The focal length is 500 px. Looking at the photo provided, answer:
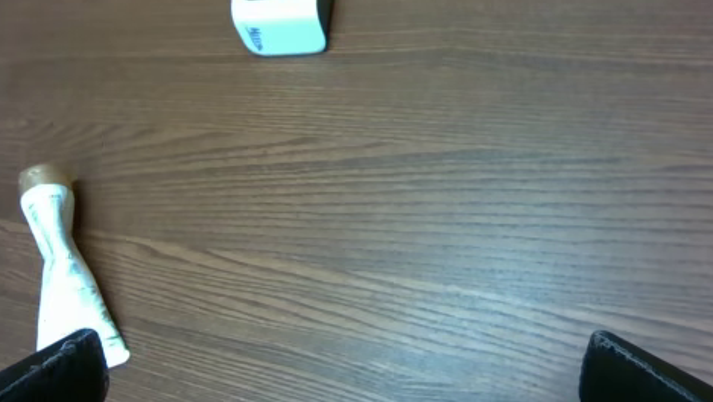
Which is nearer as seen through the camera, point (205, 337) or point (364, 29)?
point (205, 337)

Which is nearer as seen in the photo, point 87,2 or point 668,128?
point 668,128

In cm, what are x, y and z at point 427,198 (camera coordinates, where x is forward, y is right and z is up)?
(42.4, 6.1, 0.2)

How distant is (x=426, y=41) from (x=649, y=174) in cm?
22.6

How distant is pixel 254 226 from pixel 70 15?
0.420m

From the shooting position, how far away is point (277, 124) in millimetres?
486

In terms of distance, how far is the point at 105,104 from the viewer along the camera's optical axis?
21.75 inches

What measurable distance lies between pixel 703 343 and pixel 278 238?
328mm

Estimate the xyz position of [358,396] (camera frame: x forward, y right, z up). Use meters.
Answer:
(0.387, 0.001, -0.150)

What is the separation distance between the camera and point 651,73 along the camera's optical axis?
0.412m

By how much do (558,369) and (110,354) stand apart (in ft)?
1.221

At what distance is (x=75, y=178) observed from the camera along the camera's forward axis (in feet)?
1.732

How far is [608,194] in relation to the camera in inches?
15.36

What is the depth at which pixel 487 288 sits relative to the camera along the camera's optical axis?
389 millimetres

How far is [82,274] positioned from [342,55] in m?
0.324

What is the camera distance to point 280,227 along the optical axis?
1.471 feet

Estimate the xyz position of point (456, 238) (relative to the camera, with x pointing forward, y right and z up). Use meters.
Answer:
(0.408, 0.082, -0.030)

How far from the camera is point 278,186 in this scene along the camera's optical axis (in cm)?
46.2

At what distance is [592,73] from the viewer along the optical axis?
0.424 meters

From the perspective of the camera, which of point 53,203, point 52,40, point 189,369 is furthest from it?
point 52,40

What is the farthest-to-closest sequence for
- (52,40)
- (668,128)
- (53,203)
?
1. (52,40)
2. (53,203)
3. (668,128)

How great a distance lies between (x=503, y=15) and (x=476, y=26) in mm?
27

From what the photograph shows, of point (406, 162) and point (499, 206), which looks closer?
point (499, 206)
